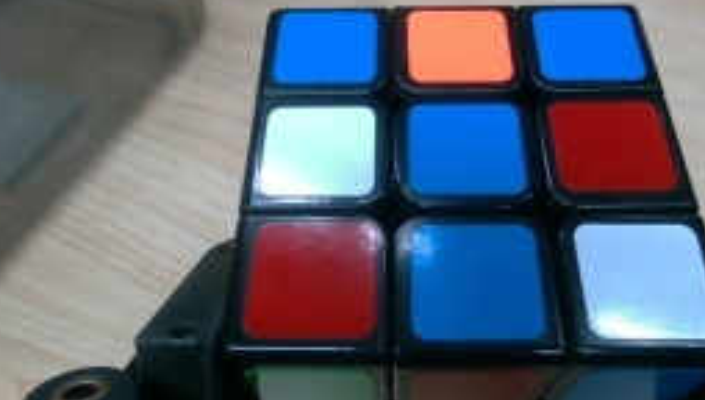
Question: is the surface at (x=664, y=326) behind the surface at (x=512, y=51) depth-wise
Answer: No.

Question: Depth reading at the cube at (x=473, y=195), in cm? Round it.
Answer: Approximately 8cm.

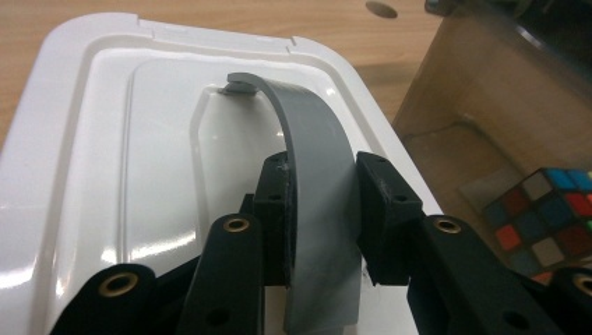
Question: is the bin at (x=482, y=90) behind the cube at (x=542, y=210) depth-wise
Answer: Yes.

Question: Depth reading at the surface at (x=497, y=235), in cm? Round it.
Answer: Approximately 23cm.

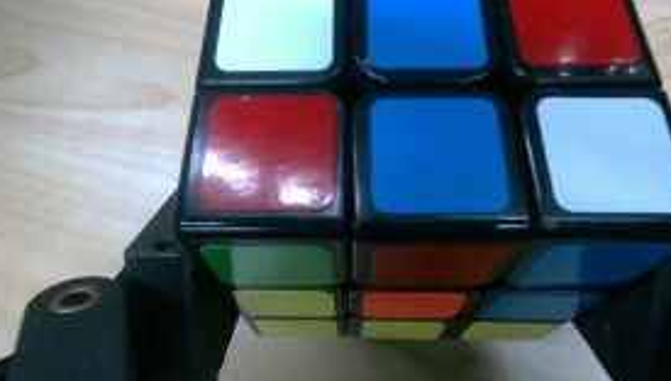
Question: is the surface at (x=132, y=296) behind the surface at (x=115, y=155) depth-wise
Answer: No.

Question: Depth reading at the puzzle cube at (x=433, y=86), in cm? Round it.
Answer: Approximately 6cm.

